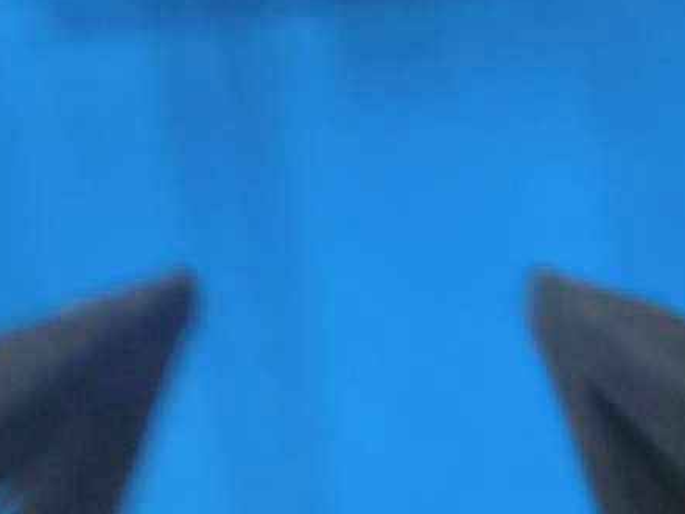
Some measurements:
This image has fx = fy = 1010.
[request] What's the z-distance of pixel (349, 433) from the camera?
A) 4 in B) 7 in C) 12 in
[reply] C
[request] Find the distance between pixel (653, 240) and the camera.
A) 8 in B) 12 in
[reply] B
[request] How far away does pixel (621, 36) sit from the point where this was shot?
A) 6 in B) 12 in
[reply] B
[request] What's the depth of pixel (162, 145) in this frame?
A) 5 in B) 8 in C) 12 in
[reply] C
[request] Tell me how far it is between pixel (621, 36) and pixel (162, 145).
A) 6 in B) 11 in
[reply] A
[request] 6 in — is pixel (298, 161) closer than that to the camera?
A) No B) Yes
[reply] A
